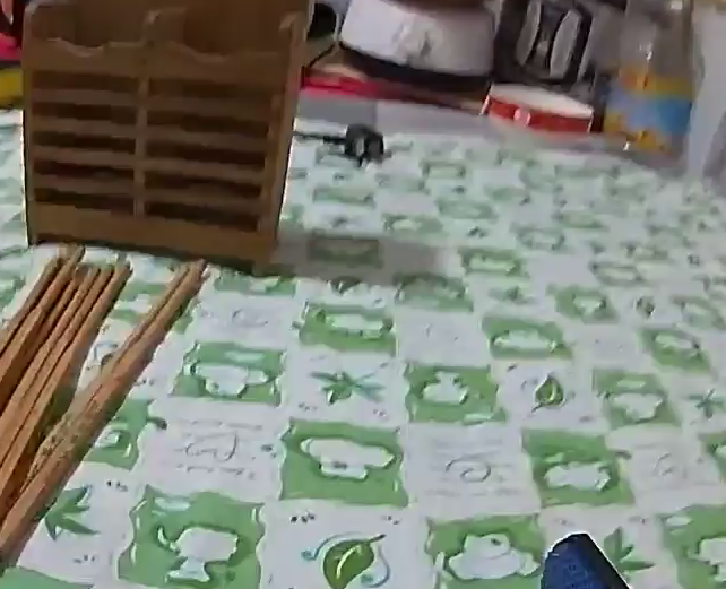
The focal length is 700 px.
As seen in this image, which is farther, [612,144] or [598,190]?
[612,144]

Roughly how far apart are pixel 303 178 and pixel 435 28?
0.48 metres

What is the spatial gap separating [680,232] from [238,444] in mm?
461

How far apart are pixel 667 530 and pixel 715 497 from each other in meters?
0.04

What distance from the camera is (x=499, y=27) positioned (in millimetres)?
967

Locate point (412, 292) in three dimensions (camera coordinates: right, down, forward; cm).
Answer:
(2.6, -0.1, 37.4)

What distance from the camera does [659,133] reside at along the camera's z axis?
0.74 m

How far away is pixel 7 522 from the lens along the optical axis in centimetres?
18.1

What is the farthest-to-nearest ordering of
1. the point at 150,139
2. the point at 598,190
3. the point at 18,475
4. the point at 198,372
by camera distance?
the point at 598,190
the point at 150,139
the point at 198,372
the point at 18,475

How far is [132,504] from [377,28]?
0.83 metres

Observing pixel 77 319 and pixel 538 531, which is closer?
pixel 538 531

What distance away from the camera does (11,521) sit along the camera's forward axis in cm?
18.2

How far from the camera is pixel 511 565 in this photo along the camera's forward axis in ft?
0.68

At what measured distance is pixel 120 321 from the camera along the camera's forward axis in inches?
11.96

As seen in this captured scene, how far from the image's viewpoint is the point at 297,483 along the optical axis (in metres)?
0.23

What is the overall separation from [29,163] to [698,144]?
2.927ft

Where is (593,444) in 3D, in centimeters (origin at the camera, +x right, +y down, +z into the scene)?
(9.6, 6.0, 27.2)

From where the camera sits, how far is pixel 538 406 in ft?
0.96

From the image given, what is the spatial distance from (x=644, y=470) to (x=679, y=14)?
26.23 inches

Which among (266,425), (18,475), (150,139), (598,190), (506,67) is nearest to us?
(18,475)

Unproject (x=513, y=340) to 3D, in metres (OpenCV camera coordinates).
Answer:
(0.075, 0.022, 0.340)

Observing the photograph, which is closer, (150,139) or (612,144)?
(150,139)

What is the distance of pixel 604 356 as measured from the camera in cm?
34.1
